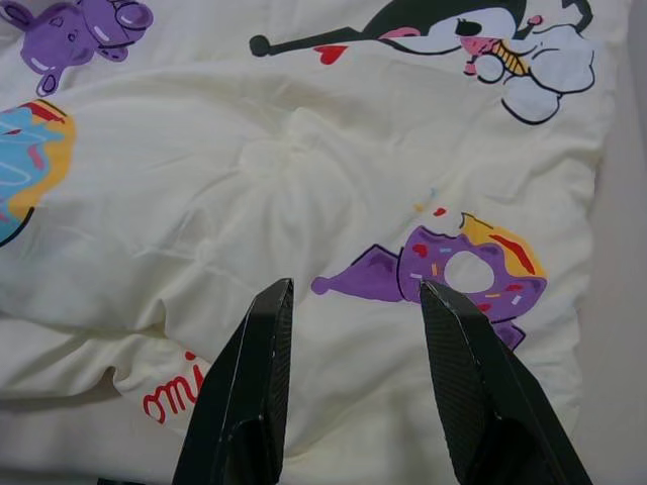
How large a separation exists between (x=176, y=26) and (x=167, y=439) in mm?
332

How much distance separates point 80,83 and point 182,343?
0.23 meters

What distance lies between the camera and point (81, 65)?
331mm

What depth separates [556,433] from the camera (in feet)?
0.22

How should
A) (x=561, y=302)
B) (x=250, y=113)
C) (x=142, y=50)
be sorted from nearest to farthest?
1. (x=561, y=302)
2. (x=250, y=113)
3. (x=142, y=50)

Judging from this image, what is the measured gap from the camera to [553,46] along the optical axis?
313 mm

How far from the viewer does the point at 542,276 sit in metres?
0.25

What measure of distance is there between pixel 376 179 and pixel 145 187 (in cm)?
15.1

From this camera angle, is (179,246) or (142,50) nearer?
(179,246)

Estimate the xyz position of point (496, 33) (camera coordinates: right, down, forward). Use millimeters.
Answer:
(137, -162, 325)

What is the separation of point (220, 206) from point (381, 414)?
6.34 inches

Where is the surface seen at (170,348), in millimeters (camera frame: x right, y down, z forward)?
(-103, 74, 276)

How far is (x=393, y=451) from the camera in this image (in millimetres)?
240

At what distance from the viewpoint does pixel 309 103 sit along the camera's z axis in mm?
303

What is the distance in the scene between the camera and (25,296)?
0.25 metres

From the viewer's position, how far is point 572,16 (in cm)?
32.3

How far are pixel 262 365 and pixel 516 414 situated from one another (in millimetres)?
45

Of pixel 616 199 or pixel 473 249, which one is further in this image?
pixel 616 199

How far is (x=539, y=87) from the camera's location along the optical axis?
0.30 m

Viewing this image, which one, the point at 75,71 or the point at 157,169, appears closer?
the point at 157,169

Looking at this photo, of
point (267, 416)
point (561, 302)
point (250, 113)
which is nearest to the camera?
point (267, 416)

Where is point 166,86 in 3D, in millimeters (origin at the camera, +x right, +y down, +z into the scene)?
(-121, -117, 315)
